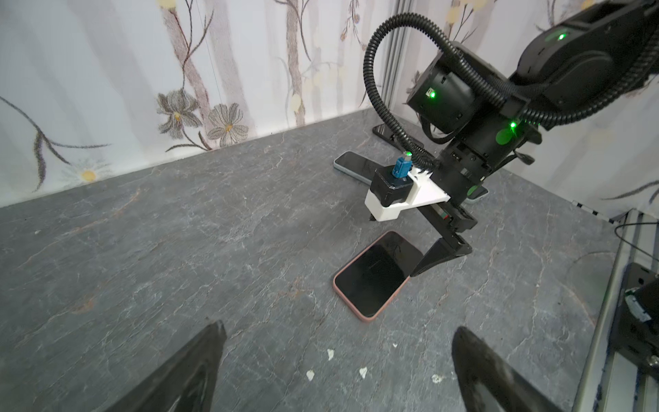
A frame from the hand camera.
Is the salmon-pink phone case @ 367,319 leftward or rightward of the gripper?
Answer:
right
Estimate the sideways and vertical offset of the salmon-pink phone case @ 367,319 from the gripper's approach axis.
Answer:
1.6 in to the right, 6.7 in down
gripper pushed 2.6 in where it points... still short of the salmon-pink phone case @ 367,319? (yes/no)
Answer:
yes
